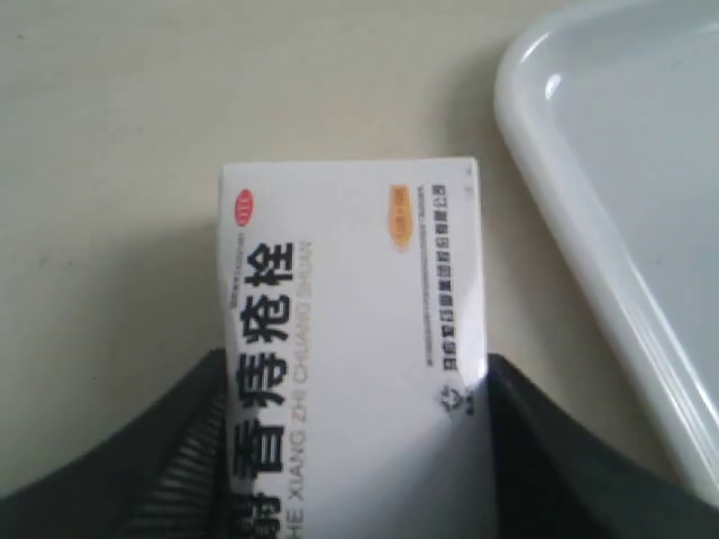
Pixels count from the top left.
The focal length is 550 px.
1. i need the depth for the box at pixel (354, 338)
In this image, the depth of the box at pixel (354, 338) is roughly 4.0 inches.
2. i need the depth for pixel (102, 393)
In this image, the depth of pixel (102, 393) is roughly 6.3 inches.
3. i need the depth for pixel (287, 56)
In this image, the depth of pixel (287, 56) is roughly 7.8 inches.
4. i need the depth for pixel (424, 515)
In this image, the depth of pixel (424, 515) is roughly 3.7 inches.
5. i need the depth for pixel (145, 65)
In this image, the depth of pixel (145, 65) is roughly 7.8 inches.
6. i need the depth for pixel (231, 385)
In this image, the depth of pixel (231, 385) is roughly 3.9 inches.
